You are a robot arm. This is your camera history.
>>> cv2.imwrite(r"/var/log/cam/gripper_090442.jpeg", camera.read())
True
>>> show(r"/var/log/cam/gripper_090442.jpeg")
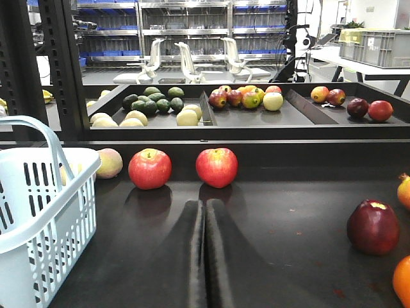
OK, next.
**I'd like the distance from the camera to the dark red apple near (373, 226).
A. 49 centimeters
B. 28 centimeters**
A.

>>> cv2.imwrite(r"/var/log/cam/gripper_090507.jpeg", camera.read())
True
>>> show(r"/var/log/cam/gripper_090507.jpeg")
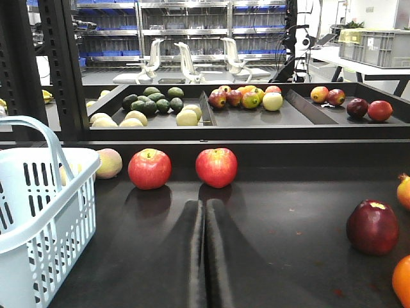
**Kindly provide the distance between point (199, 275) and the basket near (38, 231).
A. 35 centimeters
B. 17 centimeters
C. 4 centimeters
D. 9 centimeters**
A.

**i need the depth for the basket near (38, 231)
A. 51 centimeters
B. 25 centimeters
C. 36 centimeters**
C.

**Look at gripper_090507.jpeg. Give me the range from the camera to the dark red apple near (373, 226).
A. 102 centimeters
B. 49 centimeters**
B.

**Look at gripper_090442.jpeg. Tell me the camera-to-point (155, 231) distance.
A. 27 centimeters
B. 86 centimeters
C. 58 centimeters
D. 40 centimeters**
C.

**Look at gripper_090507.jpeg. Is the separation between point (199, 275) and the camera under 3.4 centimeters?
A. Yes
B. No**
B.

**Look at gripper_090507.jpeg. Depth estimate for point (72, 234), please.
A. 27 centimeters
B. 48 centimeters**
B.

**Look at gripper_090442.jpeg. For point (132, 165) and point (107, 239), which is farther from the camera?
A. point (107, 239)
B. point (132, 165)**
B.

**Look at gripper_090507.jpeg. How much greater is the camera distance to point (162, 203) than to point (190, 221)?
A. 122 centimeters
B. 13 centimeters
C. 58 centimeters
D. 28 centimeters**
C.

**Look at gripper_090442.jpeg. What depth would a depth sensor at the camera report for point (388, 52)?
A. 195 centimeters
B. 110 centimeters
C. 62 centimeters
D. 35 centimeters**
A.

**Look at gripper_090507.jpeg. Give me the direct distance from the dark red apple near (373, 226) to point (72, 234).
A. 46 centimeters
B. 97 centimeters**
A.

